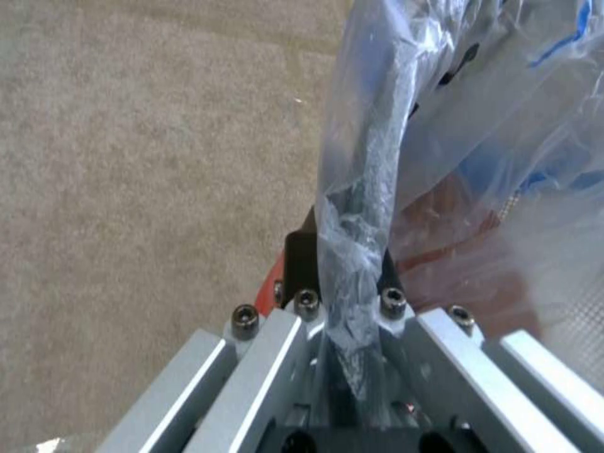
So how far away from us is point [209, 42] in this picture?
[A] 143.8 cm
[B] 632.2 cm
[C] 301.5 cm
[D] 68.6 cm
[D] 68.6 cm

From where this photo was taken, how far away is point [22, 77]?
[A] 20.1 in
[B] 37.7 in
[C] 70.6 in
[A] 20.1 in

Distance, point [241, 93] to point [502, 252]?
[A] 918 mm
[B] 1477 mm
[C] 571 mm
[C] 571 mm

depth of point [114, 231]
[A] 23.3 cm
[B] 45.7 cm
[B] 45.7 cm

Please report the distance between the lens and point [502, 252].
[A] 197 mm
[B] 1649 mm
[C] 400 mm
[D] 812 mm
[A] 197 mm

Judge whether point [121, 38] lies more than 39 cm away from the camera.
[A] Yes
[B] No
[A] Yes

